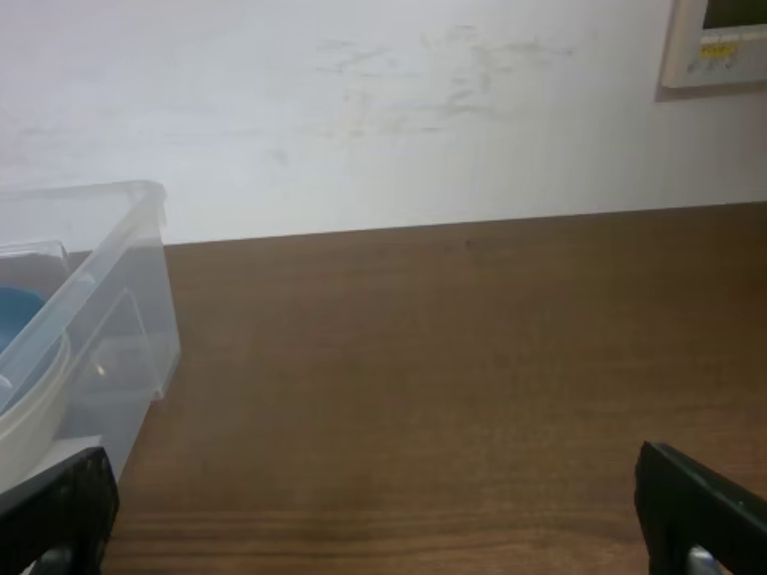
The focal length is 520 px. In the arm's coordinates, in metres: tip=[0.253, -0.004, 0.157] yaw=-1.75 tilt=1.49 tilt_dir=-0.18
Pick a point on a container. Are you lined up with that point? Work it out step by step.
Container: at (64, 245)
Spot straight below the gripper: below the image
Error right in the image ≈ -0.237 m
Error up in the image ≈ 0.295 m
Image right, in the arm's axes = (cos(yaw), sin(yaw)) = (cos(-1.75), sin(-1.75)) = (-0.178, -0.984)
Image up, in the arm's axes = (-sin(yaw), cos(yaw)) = (0.984, -0.178)
Move = error right · image right + error up · image up = -0.237 · (-0.178, -0.984) + 0.295 · (0.984, -0.178) = (0.332, 0.181) m
New position = tip + move = (0.253, -0.004) + (0.332, 0.181) = (0.585, 0.177) m
Length of the move = √(0.332² + 0.181²) = 0.378 m
Lined up (within 0.02 m)? 0.378 ≥ 0.02, so no
